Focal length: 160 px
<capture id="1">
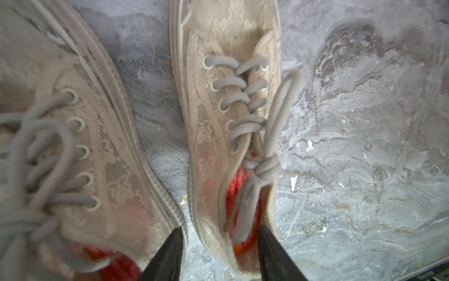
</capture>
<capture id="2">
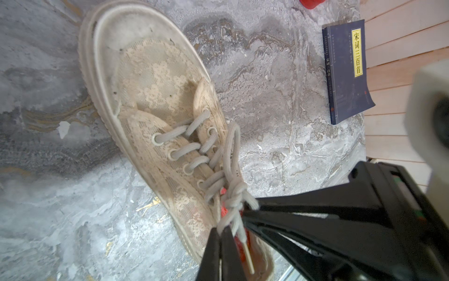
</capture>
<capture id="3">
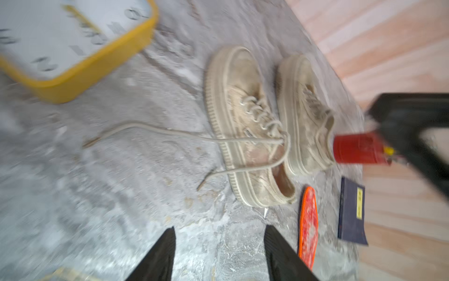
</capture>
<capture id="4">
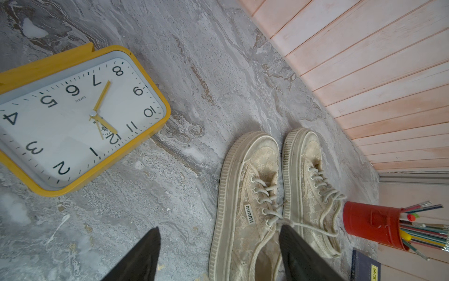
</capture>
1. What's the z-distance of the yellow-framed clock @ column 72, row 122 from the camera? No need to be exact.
approximately 16 centimeters
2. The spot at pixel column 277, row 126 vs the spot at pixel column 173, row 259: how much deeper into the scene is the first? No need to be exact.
approximately 14 centimeters
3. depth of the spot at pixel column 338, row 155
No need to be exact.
approximately 49 centimeters
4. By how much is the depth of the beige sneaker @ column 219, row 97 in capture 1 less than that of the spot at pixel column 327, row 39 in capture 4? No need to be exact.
26 centimeters
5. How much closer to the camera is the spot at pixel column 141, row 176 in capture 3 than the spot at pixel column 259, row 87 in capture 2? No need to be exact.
3 centimeters
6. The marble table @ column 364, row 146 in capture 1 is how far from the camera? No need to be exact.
approximately 23 centimeters
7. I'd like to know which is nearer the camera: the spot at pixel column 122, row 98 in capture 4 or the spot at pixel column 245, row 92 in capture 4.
the spot at pixel column 122, row 98 in capture 4
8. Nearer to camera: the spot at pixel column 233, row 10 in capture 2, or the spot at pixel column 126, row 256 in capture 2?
the spot at pixel column 126, row 256 in capture 2
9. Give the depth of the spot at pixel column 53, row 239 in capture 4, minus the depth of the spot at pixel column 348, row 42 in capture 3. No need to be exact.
-32 centimeters
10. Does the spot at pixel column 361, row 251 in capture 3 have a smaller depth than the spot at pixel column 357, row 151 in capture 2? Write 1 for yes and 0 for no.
0
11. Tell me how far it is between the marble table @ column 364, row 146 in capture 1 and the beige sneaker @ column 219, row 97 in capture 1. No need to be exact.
approximately 24 centimeters
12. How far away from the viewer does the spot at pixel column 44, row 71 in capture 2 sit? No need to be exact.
approximately 12 centimeters
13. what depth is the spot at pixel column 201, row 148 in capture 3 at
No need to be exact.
approximately 24 centimeters
